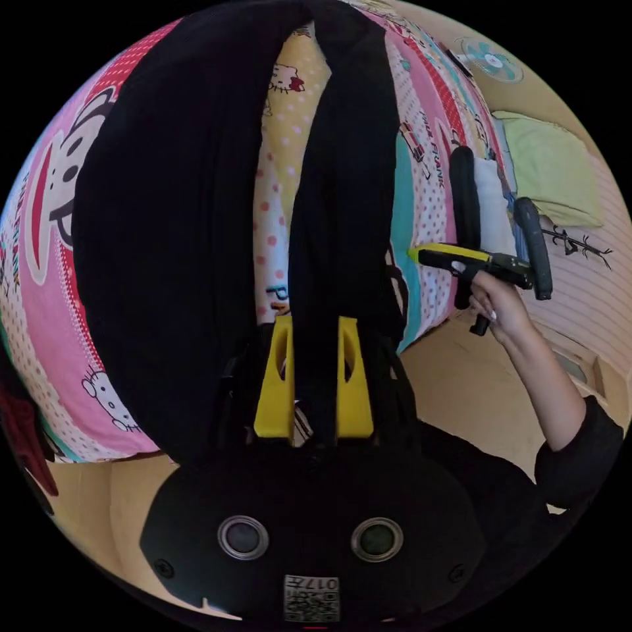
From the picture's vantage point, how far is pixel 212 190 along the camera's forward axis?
0.10 meters

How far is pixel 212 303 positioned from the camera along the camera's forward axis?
0.12 meters

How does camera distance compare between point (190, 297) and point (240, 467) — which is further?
point (190, 297)

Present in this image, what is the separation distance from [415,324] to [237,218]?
0.26 metres

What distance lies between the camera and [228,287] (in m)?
0.12

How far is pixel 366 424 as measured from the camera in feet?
0.21

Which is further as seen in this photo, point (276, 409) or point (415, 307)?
point (415, 307)

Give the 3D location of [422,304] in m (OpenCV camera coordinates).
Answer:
(0.159, -0.030, 0.255)

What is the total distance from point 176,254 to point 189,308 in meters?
0.04

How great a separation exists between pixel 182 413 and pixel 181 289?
0.11 m

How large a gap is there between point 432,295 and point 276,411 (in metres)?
0.29

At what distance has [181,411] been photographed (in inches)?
4.98

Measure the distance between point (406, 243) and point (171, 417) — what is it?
0.32 meters

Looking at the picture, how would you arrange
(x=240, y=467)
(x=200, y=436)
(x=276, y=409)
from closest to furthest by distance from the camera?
(x=240, y=467)
(x=276, y=409)
(x=200, y=436)

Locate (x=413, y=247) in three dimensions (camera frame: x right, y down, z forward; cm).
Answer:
(12.7, -10.1, 21.4)

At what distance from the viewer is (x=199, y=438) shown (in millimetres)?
143

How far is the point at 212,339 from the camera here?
0.13m

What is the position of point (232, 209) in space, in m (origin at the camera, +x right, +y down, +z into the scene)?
(-0.060, -0.080, 0.107)

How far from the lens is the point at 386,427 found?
0.06 metres

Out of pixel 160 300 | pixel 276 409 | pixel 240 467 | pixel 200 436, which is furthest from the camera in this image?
pixel 200 436

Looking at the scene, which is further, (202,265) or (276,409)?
(202,265)

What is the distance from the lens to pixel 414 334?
0.26 m

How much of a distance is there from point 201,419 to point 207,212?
170mm
